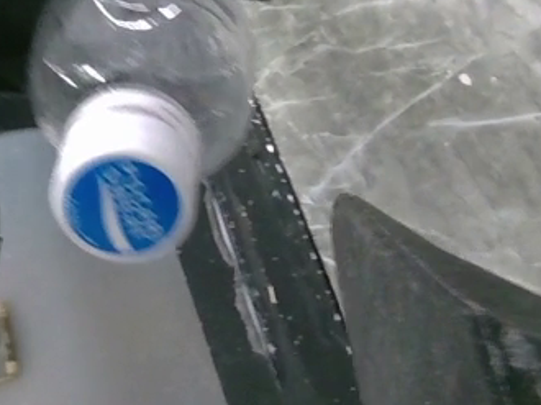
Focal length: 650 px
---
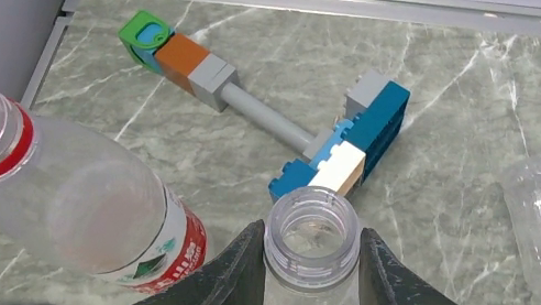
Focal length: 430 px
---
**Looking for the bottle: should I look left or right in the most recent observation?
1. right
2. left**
2

